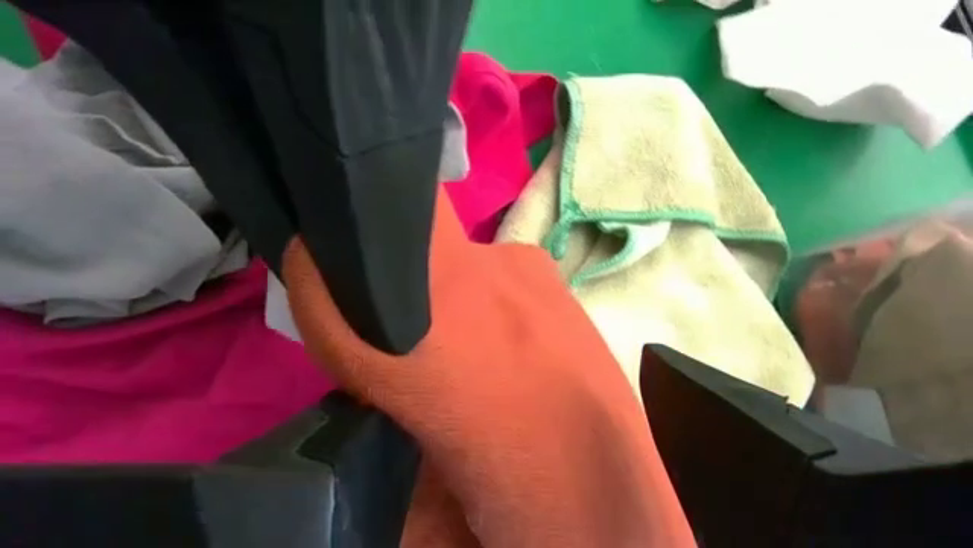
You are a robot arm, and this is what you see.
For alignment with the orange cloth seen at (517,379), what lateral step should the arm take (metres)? It's 0.006 m left.
